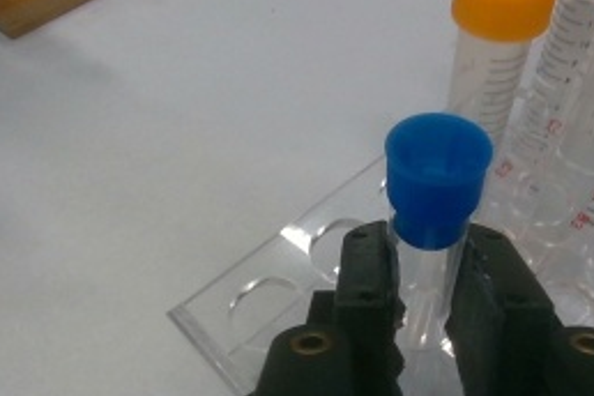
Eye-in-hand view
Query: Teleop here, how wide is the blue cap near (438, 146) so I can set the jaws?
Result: 1.2 centimetres.
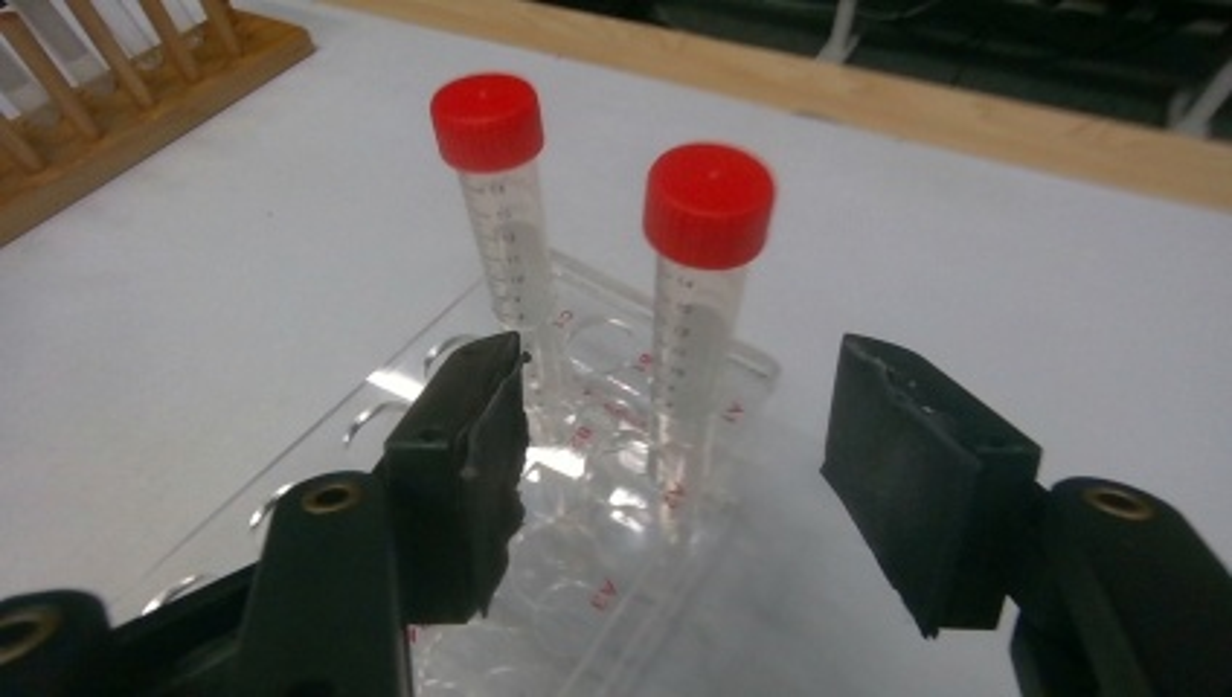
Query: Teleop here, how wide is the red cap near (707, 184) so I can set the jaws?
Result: 2.0 centimetres.
